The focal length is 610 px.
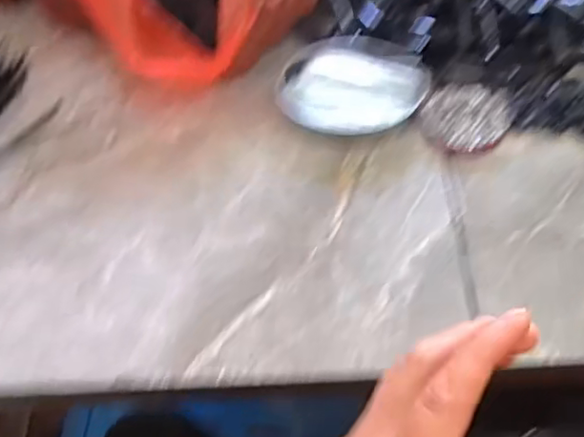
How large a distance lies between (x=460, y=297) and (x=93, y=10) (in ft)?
1.408

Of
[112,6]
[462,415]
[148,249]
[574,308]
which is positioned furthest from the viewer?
[112,6]

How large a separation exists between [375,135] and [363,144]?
0.59 inches

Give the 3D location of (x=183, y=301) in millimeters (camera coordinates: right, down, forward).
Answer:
(-84, 67, 487)

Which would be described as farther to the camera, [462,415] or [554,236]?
[554,236]

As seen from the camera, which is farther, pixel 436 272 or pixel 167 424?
pixel 167 424

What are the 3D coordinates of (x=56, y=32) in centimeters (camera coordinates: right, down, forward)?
(-24.3, -19.2, 67.5)

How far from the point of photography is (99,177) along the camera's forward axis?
563 millimetres

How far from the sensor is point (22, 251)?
52.4 centimetres

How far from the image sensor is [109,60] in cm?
63.3

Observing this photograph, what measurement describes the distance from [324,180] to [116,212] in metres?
0.183

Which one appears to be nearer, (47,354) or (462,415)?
(462,415)

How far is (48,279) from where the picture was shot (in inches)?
20.05

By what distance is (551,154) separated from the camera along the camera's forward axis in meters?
0.552

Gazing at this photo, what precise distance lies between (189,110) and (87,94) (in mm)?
100

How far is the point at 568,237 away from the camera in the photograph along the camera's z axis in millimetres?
503

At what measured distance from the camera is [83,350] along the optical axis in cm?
47.1

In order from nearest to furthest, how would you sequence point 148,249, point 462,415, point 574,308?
point 462,415, point 574,308, point 148,249

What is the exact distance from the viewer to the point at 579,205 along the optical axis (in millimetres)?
519

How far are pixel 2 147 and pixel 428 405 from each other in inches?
19.96

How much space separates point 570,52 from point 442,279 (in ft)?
0.979

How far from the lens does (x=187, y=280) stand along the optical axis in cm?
49.8

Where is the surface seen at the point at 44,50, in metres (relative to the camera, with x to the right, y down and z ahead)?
(-0.250, -0.170, 0.658)
